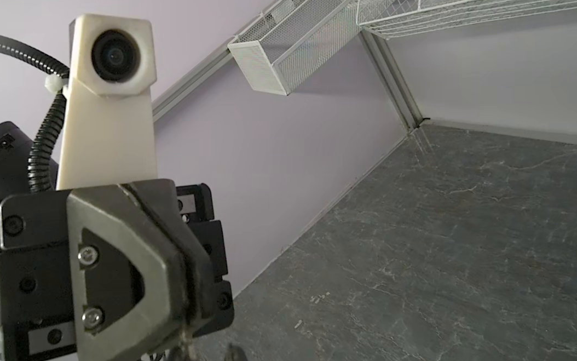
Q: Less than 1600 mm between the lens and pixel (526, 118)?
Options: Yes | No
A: Yes
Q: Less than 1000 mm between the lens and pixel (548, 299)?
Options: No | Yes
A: Yes
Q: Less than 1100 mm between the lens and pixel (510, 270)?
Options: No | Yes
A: Yes
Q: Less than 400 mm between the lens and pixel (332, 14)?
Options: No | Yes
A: No
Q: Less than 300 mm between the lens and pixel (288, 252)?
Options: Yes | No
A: No
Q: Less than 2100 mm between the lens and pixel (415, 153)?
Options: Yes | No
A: Yes
